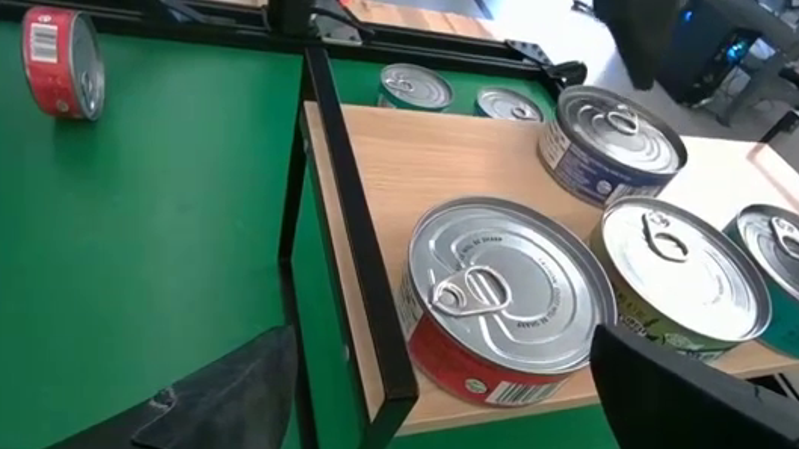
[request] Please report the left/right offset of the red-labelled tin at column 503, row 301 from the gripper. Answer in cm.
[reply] right by 2.4cm
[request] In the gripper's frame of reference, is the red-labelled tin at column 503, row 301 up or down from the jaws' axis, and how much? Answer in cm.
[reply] down by 2.1cm
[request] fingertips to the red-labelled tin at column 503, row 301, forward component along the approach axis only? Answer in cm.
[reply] 7.1cm
